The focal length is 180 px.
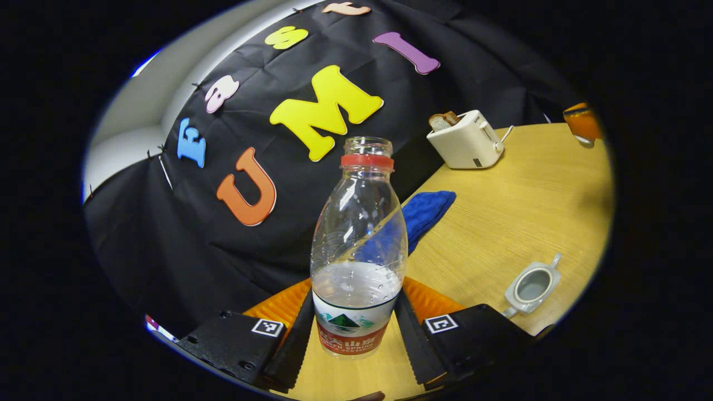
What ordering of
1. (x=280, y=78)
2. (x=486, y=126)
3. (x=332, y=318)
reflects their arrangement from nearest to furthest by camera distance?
1. (x=332, y=318)
2. (x=486, y=126)
3. (x=280, y=78)

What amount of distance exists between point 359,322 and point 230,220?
2.466ft

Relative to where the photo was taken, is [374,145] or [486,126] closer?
[374,145]

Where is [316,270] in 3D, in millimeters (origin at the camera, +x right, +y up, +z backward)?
(-22, -43, -95)

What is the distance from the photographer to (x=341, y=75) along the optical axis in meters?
0.47

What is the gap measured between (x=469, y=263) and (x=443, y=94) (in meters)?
0.63

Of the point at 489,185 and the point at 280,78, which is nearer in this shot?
the point at 489,185

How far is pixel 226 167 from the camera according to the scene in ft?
1.90

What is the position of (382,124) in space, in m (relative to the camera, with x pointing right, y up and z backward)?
(0.087, 0.291, -0.514)

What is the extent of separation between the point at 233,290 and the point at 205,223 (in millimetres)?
366

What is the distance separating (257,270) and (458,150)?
93.3 centimetres

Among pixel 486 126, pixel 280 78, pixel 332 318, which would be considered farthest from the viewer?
pixel 280 78

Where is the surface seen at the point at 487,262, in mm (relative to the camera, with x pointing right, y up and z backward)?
(202, -101, -202)

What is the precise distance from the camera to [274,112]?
506 millimetres

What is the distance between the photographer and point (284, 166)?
558 millimetres

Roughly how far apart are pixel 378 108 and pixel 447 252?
1.689 feet

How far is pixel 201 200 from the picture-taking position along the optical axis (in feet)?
1.95

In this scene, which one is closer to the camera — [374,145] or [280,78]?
[374,145]

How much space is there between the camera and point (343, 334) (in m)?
0.09

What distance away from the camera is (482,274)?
0.19m

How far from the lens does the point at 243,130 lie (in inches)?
21.28

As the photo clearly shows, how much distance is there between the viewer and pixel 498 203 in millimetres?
278

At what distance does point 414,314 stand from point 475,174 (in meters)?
0.48
